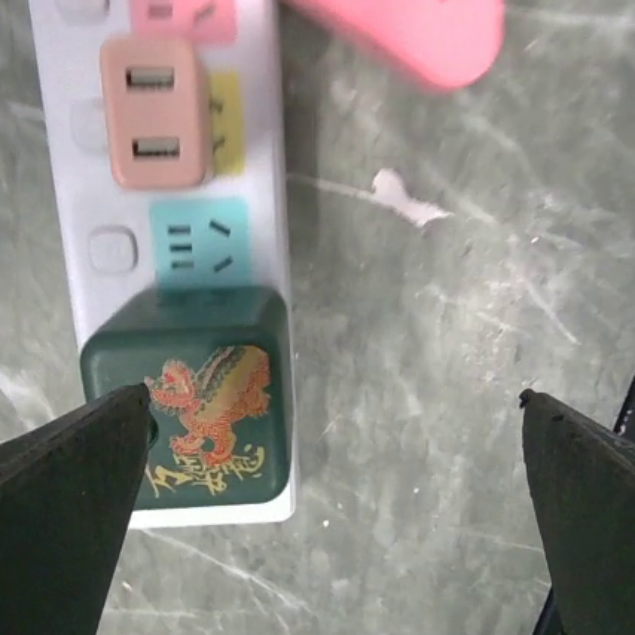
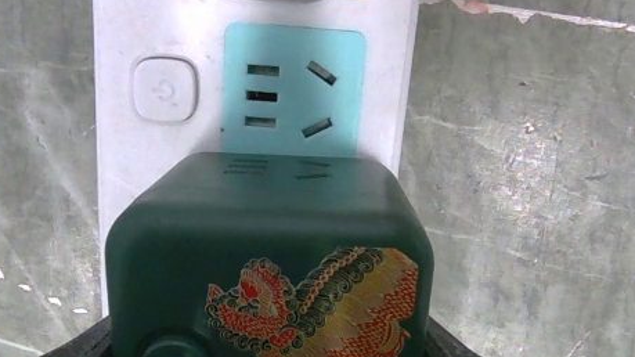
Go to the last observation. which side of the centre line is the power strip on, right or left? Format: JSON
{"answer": "left"}

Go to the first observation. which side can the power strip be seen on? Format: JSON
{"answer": "left"}

